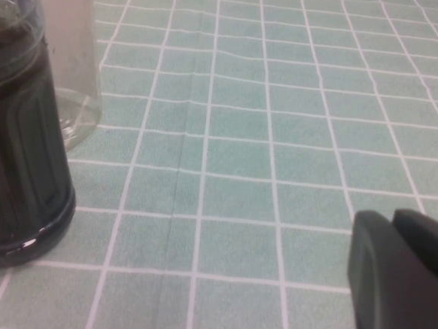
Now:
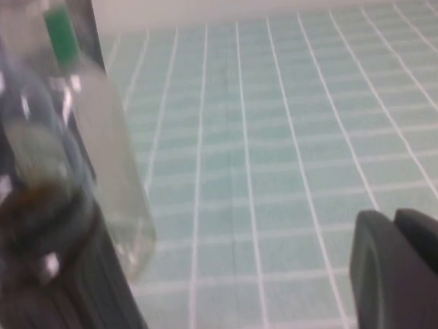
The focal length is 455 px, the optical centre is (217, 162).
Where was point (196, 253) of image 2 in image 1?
[142, 140]
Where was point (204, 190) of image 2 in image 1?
[161, 85]
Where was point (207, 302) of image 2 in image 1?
[144, 186]
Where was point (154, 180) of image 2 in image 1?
[109, 64]
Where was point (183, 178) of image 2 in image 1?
[141, 69]
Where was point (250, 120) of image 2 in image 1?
[223, 31]
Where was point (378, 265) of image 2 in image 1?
on the gripper
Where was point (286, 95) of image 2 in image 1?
[264, 17]
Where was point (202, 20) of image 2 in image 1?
out of view
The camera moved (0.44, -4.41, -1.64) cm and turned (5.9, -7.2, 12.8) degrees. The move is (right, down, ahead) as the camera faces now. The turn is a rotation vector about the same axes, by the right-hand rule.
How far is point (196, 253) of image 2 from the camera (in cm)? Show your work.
Match in image 1: (142, 140)
Lens distortion: small
Corrected for the turn = (142, 140) rotated by (-5.9, 7.2, -12.8) degrees = (202, 197)
Shift in y = 197 - 253 = -56 px
Pixels from centre = 197 - 162 = 35 px
Depth = (focal length * move down - pixels from centre * move ahead) / shift = (455 * (-4.41) - 35 * (-1.64)) / (-56) = (-2006.55 - (-57.4)) / (-56) = -1949.15 / (-56) = 34.8 cm
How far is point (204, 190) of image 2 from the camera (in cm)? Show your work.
Match in image 1: (161, 85)
Lens distortion: small
Corrected for the turn = (161, 85) rotated by (-5.9, 7.2, -12.8) degrees = (208, 140)
Shift in y = 140 - 190 = -50 px
Pixels from centre = 140 - 162 = -22 px
Depth = (focal length * move down - pixels from centre * move ahead) / shift = (455 * (-4.41) - (-22) * (-1.64)) / (-50) = (-2006.55 - 36.08) / (-50) = -2042.63 / (-50) = 40.9 cm
